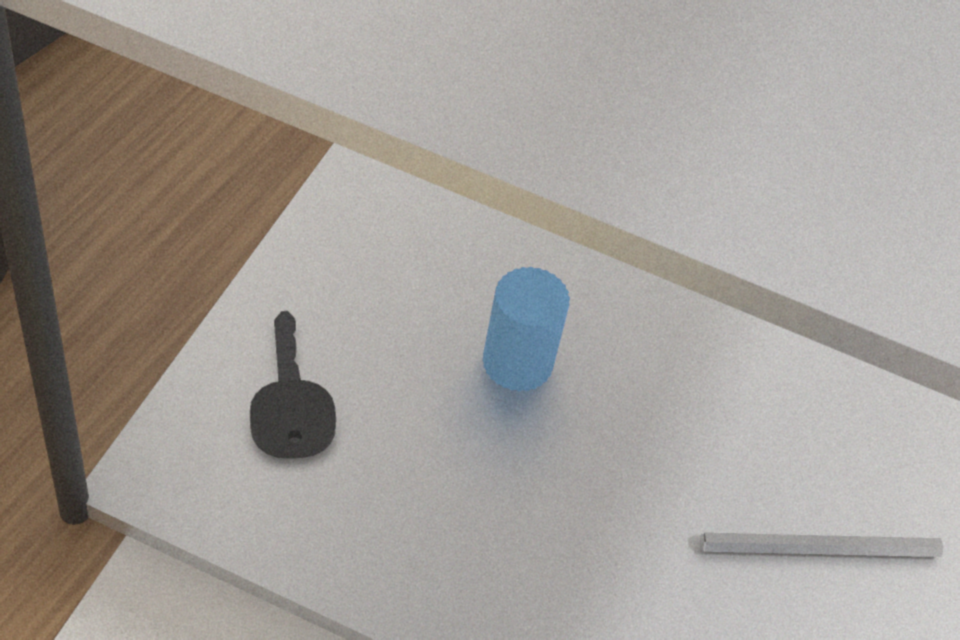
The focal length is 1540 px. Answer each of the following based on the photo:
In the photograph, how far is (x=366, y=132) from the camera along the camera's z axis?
25.1 centimetres

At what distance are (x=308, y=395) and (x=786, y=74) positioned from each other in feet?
0.646

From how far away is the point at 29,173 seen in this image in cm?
30.2

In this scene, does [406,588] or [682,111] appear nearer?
[682,111]

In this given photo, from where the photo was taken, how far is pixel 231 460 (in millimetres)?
414

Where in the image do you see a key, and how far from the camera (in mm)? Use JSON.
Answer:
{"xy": [291, 404], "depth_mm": 423}

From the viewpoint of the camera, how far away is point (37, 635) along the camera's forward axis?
387 millimetres

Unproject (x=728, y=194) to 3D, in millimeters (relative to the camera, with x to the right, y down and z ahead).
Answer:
(40, -20, 249)

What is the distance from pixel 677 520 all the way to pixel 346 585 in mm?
92

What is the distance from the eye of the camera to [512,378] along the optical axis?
434 mm

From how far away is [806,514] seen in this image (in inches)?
16.70

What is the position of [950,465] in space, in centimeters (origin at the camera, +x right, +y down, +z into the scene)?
(13.4, 4.1, 44.0)

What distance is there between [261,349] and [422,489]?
0.208ft

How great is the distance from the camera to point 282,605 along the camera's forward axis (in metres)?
0.396

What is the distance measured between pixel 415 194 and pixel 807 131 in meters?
0.232

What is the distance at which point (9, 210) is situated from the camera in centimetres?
30.7

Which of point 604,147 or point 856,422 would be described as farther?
point 856,422

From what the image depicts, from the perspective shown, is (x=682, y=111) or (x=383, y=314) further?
(x=383, y=314)
